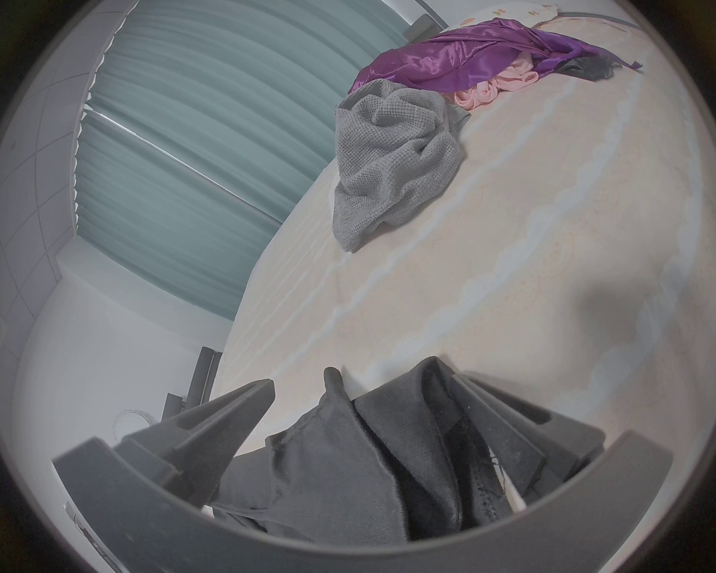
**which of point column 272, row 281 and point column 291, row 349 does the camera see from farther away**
It would be point column 272, row 281.

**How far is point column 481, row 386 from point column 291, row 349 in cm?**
It comes to 23.5cm.

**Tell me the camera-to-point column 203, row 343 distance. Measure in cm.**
Close to 189.9cm.

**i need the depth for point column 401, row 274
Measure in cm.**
It's 15.8cm away.

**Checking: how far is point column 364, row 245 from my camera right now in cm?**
Point column 364, row 245 sits about 22.4cm away.

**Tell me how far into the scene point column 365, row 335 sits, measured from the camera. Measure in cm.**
That's 15.8cm.

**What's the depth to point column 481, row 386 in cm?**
7.7cm.

